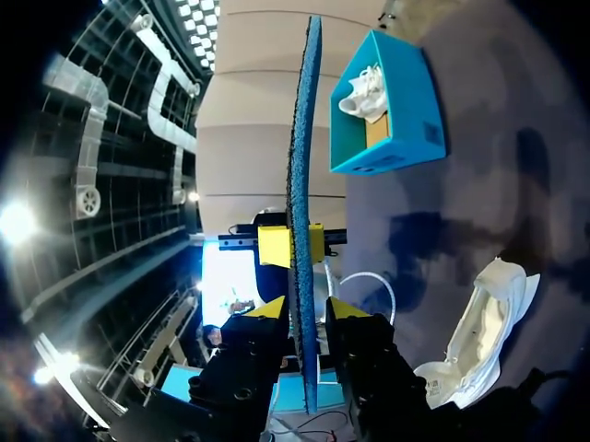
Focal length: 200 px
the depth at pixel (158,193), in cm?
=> 387.6cm
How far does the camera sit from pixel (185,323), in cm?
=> 443.6cm
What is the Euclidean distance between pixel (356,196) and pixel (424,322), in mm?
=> 538mm
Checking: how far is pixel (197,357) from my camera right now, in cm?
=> 438.9cm
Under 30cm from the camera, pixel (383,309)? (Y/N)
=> N
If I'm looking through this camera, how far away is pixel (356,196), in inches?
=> 29.8in
